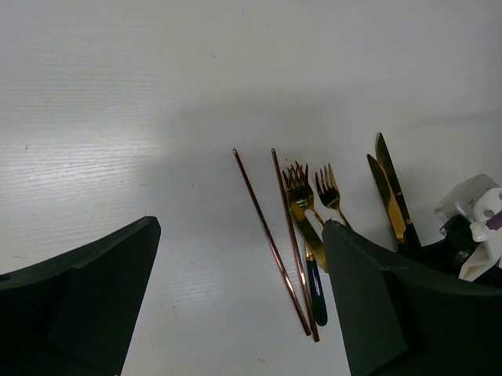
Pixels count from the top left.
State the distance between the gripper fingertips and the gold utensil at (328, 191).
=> 209 mm
